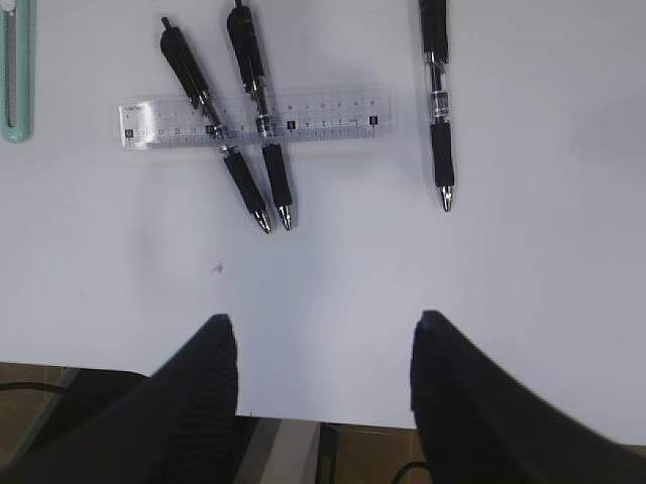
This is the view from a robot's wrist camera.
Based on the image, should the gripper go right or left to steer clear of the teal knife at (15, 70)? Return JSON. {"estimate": "right"}
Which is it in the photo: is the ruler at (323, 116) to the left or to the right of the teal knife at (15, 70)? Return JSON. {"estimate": "right"}
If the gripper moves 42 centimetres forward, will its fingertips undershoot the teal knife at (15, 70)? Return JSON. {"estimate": false}
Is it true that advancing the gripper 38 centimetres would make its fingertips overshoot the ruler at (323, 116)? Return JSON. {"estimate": true}
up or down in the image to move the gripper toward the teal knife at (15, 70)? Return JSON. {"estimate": "up"}
